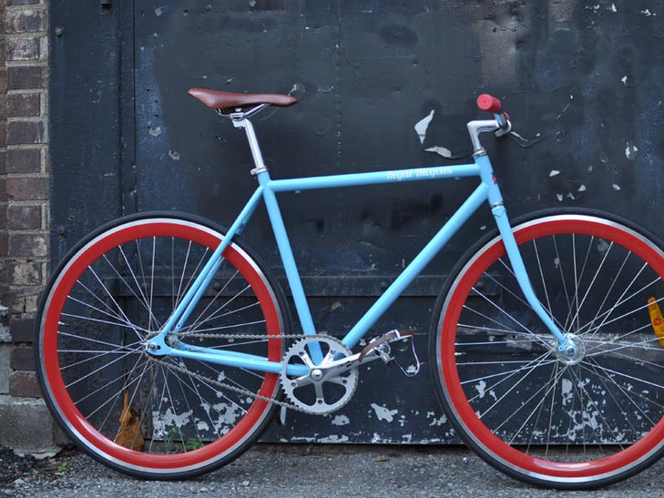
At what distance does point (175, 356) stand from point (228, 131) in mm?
890

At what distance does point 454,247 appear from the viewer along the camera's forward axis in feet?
11.1

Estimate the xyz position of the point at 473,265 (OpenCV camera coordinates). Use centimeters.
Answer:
(50, 6, 311)

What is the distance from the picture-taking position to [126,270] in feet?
11.4

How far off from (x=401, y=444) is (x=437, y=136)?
123 cm

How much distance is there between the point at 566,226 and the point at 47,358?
6.38 ft

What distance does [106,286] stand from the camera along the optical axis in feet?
11.2

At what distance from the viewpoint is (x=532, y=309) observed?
3314 millimetres

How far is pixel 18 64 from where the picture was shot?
3.45m

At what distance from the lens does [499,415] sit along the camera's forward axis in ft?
11.2

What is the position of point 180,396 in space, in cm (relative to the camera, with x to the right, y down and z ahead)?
(-60, 59, 348)

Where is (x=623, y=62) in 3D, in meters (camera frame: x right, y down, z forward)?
(1.10, -0.70, 3.32)

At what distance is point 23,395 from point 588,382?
88.0 inches

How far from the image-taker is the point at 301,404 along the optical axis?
123 inches

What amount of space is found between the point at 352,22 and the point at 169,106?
783 millimetres

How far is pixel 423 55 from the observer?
335 cm

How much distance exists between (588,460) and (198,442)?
1.52m

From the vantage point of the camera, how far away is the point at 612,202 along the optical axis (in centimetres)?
335
